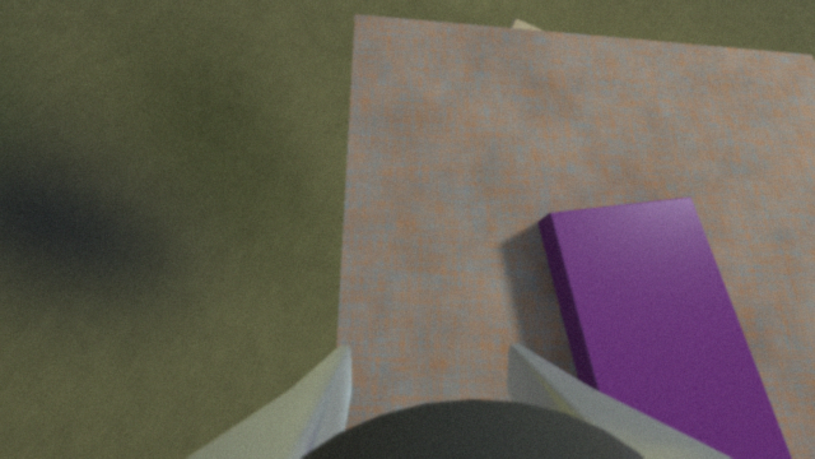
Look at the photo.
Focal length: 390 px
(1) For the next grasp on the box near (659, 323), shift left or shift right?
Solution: Right, I think.
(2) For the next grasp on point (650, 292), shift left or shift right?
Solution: Right, I think.
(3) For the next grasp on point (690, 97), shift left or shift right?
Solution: Right, I think.
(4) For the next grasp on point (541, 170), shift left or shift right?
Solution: Right, I think.
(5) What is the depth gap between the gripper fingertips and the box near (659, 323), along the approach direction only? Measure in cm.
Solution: About 11.6 cm.
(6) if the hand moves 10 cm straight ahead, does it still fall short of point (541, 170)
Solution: yes
